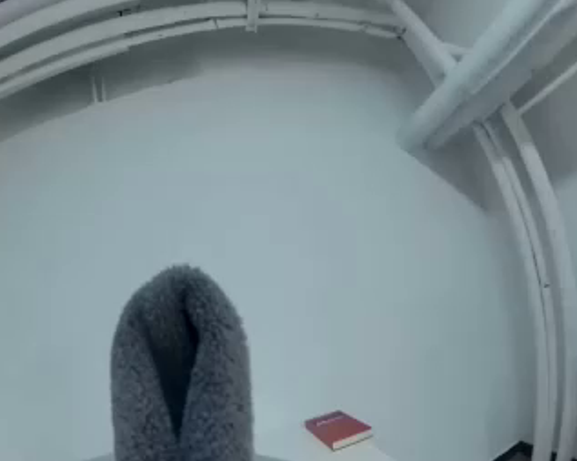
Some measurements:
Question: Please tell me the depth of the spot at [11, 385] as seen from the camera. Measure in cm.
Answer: Approx. 66.1 cm

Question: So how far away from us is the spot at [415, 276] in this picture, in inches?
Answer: Approx. 56.9 in

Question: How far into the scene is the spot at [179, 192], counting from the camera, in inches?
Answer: Approx. 48.4 in

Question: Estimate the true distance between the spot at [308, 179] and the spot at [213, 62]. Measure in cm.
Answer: Approx. 91.6 cm

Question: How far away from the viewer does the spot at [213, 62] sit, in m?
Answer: Approx. 1.595 m

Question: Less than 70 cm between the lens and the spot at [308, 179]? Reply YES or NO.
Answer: NO

